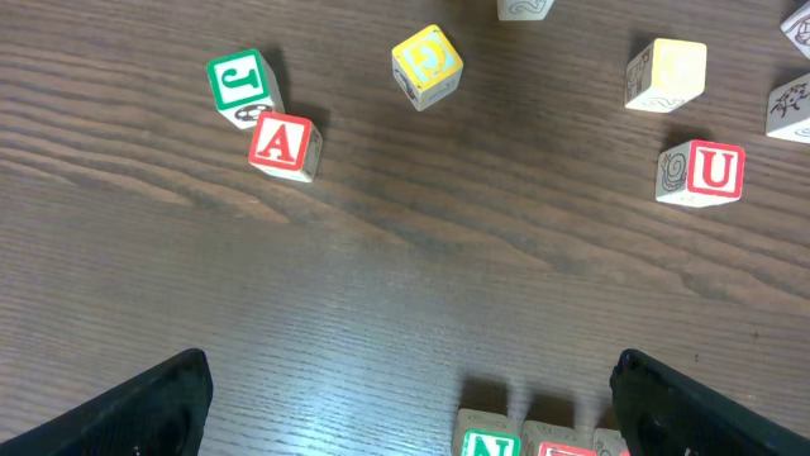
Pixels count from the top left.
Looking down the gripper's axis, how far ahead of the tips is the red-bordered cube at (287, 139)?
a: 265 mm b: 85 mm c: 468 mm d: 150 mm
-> d
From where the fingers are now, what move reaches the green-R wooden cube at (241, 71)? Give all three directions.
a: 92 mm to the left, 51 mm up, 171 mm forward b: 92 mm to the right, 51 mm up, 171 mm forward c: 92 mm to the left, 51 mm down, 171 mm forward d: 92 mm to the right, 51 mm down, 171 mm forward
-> a
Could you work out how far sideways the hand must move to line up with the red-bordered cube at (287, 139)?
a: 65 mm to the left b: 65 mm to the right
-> a
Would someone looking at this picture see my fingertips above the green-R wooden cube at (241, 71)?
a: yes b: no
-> b
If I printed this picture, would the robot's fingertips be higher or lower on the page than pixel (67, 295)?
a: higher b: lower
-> b
